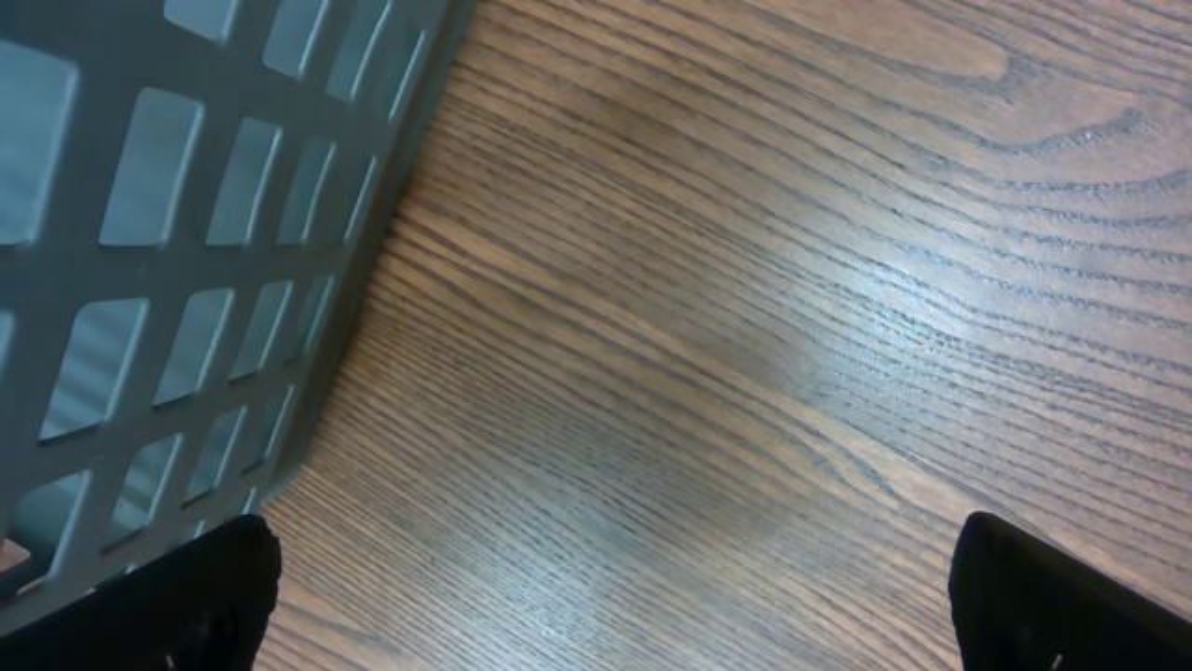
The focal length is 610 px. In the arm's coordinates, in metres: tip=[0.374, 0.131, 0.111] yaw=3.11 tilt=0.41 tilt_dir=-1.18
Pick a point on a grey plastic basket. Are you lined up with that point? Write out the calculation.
Grey plastic basket: at (213, 120)
Going straight down, the gripper lands at: (655, 407)
Gap right in the image ≈ -0.071 m
Gap up in the image ≈ 0.071 m
Image right, in the arm's axes = (cos(yaw), sin(yaw)) = (cos(3.11), sin(3.11)) = (-1.000, 0.032)
Image up, in the arm's axes = (-sin(yaw), cos(yaw)) = (-0.032, -1.000)
Move = gap right × image right + gap up × image up = -0.071 × (-1.000, 0.032) + 0.071 × (-0.032, -1.000) = (0.069, -0.073) m
Target = tip + move = (0.374, 0.131) + (0.069, -0.073) = (0.443, 0.058) m
Length of the move = √(0.069² + (-0.073)²) = 0.100 m
Lined up (within 0.02 m)? 0.100 ≥ 0.02, so no
